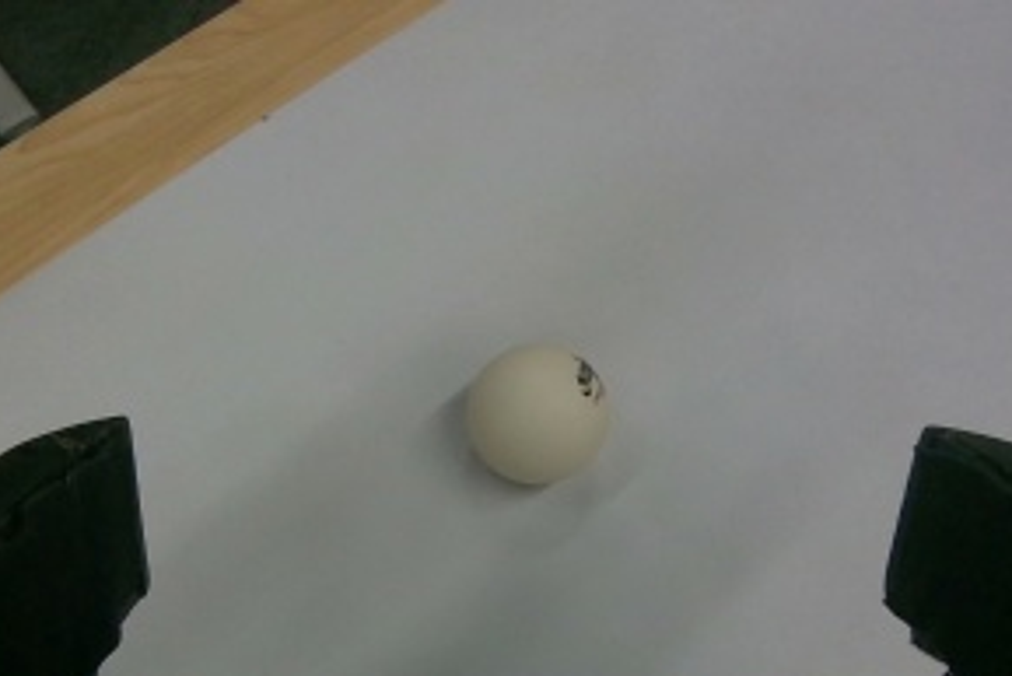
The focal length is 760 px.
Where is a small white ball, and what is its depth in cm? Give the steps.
Location: (541, 415)
Endpoints: (485, 365), (587, 466)
Size in the image = √((587 - 485)² + (466 - 365)²) = 144 px
Real size ≈ 3.9 cm
Depth = focal length × real size / size in the image = 760 × 3.9 / 144 = 20.6 cm
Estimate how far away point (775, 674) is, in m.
0.202
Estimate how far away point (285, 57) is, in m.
0.353
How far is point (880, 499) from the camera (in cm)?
22.0
